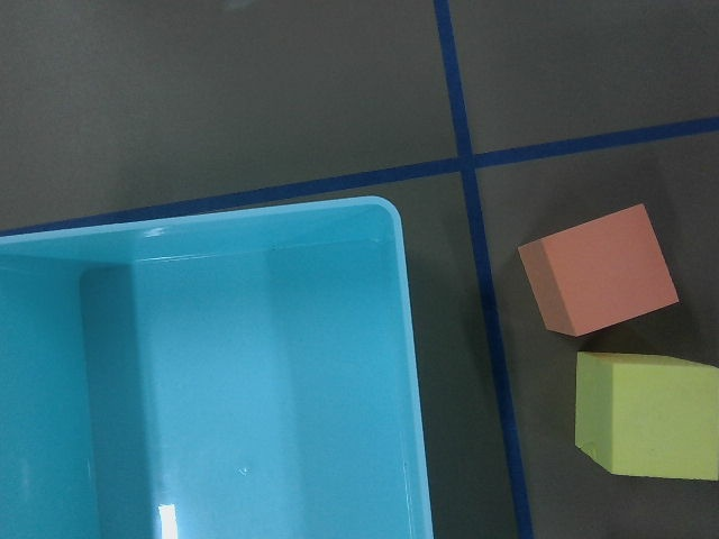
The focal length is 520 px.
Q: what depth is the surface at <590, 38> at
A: 36.5 cm.
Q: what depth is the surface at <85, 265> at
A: 36.6 cm.
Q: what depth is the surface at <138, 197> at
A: 37.9 cm.
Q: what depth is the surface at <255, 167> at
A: 37.5 cm.
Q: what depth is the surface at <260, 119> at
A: 37.6 cm.
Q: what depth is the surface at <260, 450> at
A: 36.7 cm.
